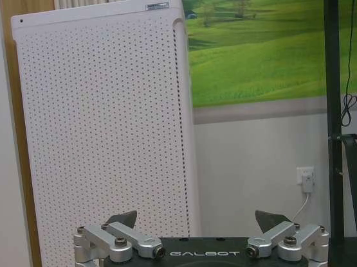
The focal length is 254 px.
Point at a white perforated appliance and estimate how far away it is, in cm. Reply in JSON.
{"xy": [106, 147], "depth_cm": 82.0}
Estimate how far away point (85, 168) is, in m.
0.83
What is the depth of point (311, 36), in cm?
120.3
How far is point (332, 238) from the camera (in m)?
1.15
